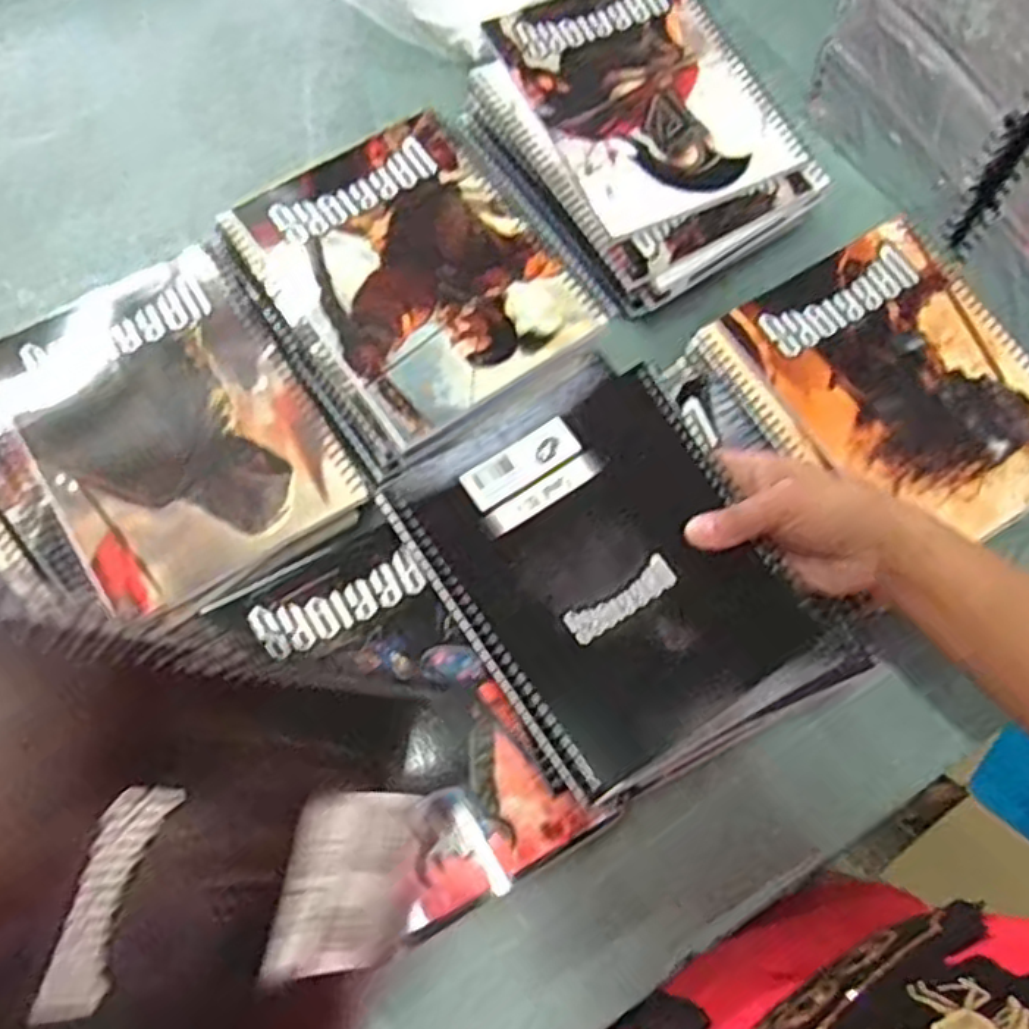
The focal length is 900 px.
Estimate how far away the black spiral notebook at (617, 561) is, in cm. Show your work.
Edges: (512, 402), (727, 735)
Physical span ~ 20.8 cm
Span in the image = sqrt((727 - 512)**2 + (735 - 402)**2) = 396 px
Depth = focal length * physical span / span in the image = 900 * 20.8 / 396 = 47.3 cm
